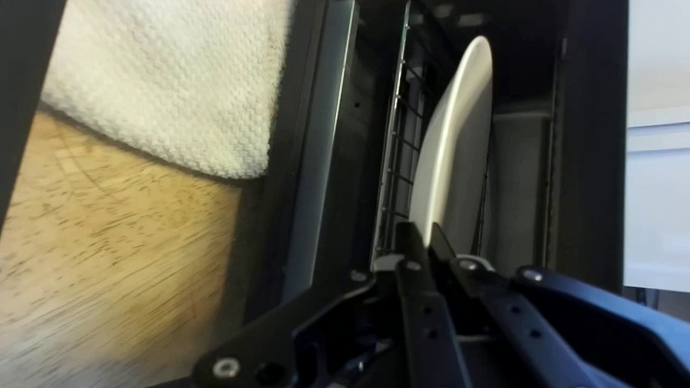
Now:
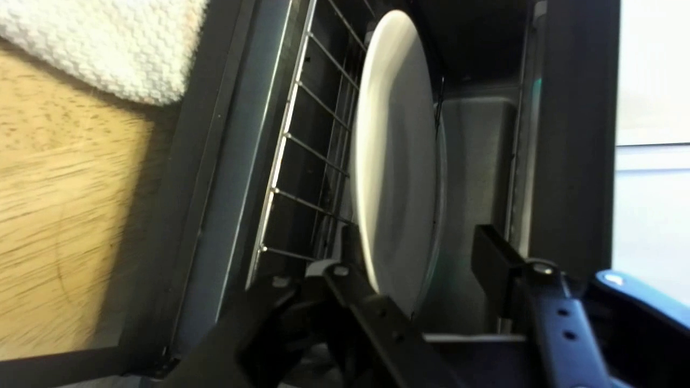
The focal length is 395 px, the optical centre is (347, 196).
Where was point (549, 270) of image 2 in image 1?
on the gripper
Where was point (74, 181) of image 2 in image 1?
[199, 245]
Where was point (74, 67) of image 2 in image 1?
[196, 165]
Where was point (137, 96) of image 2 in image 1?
[237, 175]
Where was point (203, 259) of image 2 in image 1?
[294, 294]
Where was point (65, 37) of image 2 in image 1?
[191, 146]
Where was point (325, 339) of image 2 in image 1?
on the gripper
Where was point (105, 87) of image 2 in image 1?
[216, 173]
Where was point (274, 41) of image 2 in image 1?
[334, 111]
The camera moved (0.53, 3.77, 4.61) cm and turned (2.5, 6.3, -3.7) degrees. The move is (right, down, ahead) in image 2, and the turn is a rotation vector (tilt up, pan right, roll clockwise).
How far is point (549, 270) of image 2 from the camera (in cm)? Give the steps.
In image 1: it moves with the camera, so can't triangulate
Depth by eye ≈ 12.4 cm
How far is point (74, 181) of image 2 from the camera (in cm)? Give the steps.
In image 1: (199, 245)
Lens distortion: small
Corrected for the turn = (199, 245) rotated by (-2.5, -6.3, 3.7) degrees = (142, 254)
Disparity in y = 254 − 181 = 73 px
Pixels from centre = 254 − 196 = 58 px
Depth = (focal length × move down − pixels from centre × move ahead) / disparity = (395 × 3.77 − 58 × 4.61) / 73 = (1489.15 − 267.38) / 73 = 1221.77 / 73 = 16.7 cm
